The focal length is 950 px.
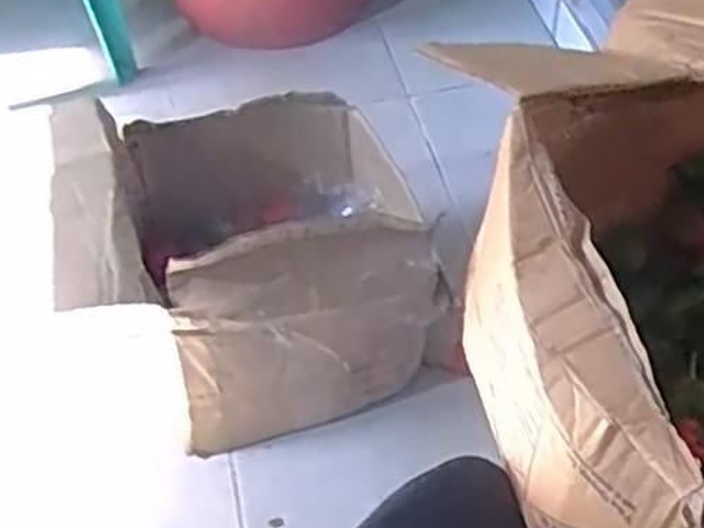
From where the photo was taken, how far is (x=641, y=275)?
0.817 meters

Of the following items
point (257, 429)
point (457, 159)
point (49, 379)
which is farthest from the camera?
point (49, 379)

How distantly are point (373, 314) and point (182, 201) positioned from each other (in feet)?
1.337

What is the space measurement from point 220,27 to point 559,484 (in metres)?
1.685

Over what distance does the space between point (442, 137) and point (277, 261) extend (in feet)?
2.274

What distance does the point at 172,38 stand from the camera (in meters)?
1.837

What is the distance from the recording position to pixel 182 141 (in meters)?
1.290

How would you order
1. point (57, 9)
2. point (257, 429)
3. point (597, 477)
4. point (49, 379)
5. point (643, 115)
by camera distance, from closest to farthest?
point (597, 477) → point (643, 115) → point (257, 429) → point (57, 9) → point (49, 379)

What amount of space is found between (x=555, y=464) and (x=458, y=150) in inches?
43.74

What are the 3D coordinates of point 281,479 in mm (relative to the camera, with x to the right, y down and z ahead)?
(-84, 268, 1216)

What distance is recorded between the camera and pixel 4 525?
2403mm

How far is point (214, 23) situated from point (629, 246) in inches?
56.02

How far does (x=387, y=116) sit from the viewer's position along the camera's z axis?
167.4cm

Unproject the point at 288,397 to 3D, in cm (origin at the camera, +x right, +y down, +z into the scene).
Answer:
(-7.4, 16.3, 119.3)

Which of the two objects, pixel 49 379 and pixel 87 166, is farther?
pixel 49 379

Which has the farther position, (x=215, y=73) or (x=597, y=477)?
(x=215, y=73)

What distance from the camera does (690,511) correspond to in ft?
1.500

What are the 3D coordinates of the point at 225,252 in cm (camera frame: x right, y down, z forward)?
(-12.5, -1.3, 99.1)

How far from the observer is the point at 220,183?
4.412 feet

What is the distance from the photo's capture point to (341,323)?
1088mm

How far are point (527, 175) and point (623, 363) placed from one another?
0.143 m

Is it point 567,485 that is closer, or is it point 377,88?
point 567,485

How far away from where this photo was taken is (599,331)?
1.767 feet
